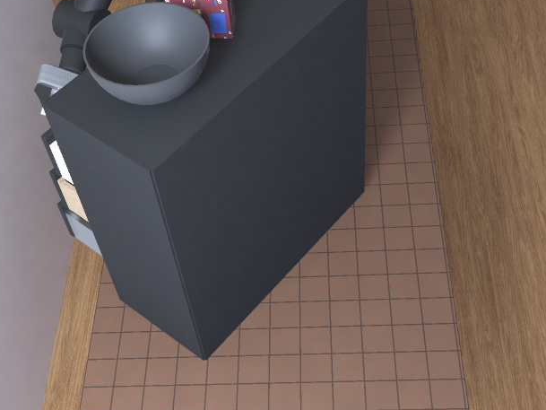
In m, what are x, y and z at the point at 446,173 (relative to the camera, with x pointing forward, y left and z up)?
(2.662, -0.542, 0.098)

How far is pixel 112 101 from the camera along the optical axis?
1190 mm

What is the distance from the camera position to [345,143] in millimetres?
1533

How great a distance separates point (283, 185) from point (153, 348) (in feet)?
1.265

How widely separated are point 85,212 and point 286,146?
344mm

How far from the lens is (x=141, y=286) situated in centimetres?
145.0

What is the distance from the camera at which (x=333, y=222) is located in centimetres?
166.2

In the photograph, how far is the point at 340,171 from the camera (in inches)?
61.87

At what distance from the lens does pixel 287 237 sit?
1.523m

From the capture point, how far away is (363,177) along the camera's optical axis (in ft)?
5.484

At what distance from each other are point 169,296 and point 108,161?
30.4 cm

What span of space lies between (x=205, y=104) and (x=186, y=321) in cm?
41.2

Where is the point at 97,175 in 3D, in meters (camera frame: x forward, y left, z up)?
(1.236, 0.256, 0.043)

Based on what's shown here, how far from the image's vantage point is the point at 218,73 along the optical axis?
47.65 inches

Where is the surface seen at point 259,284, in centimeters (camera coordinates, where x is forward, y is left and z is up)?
(152.4, 2.4, -14.3)

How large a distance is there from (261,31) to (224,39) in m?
0.055

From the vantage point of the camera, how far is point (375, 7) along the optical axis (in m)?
2.068

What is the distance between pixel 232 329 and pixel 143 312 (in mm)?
169
